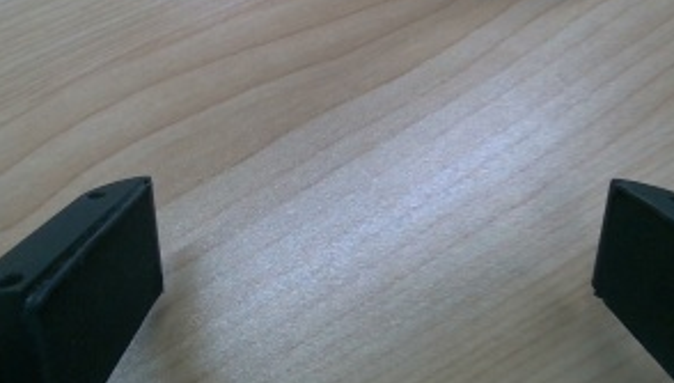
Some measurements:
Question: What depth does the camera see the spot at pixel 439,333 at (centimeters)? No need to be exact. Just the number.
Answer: 11

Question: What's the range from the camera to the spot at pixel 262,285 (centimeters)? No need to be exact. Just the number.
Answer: 11

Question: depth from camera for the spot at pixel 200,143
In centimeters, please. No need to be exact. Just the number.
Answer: 13

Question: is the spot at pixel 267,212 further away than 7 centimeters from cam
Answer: yep

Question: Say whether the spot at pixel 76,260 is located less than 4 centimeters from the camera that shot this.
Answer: nope

